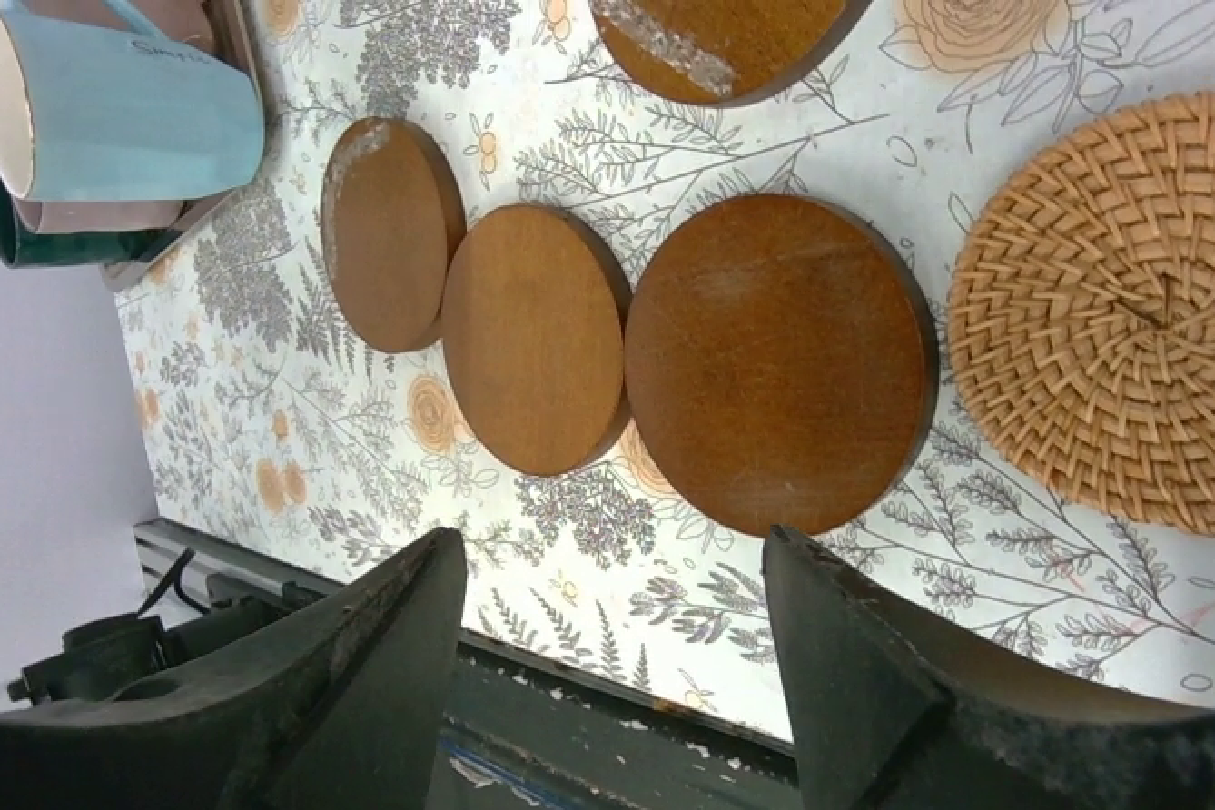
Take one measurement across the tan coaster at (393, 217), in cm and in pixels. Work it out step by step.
Real size ~ 10.5 cm
Edge pixels: (393, 120), (393, 351)
Size in pixels = 351 - 120 = 231 px
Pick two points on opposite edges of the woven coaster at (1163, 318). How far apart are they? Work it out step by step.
Real size ~ 9.6 cm
Edge pixels: (1164, 100), (1164, 522)
Size in pixels = 522 - 100 = 422 px
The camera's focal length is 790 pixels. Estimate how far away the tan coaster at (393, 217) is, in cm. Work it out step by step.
Depth = focal length * real size / size in pixels = 790 * 10.5 / 231 = 35.9 cm
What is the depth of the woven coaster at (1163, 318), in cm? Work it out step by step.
Depth = focal length * real size / size in pixels = 790 * 9.6 / 422 = 18.0 cm
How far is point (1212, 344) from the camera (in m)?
0.172
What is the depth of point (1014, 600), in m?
0.220
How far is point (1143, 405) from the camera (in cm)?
18.4
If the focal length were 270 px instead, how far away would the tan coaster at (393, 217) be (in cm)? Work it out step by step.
Depth = focal length * real size / size in pixels = 270 * 10.5 / 231 = 12.3 cm
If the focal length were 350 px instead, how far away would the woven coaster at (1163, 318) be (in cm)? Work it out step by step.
Depth = focal length * real size / size in pixels = 350 * 9.6 / 422 = 8.0 cm
